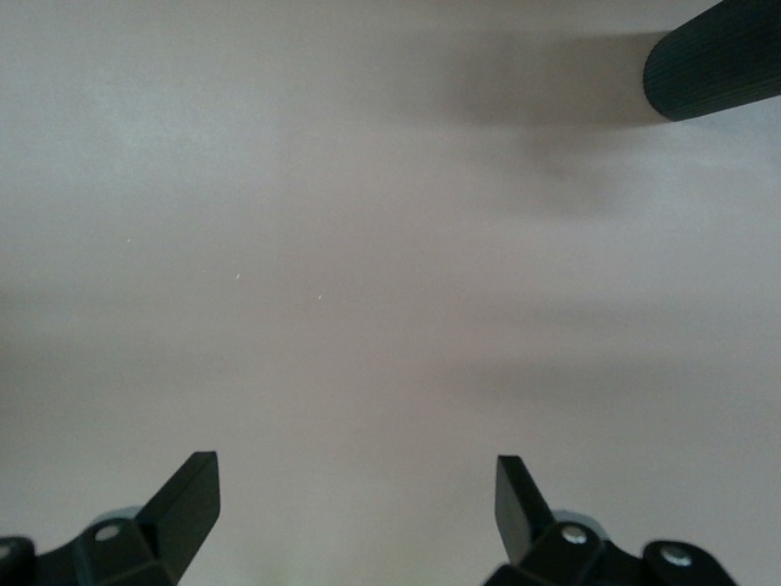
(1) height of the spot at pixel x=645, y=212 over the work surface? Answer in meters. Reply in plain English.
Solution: Measured up from the work surface, the spot at pixel x=645, y=212 is at 0.000 metres.
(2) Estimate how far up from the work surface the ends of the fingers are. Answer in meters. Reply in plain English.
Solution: The fingertips are 0.407 metres off the work surface.
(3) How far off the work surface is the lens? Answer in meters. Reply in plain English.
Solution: The camera is 0.556 metres above the work surface.
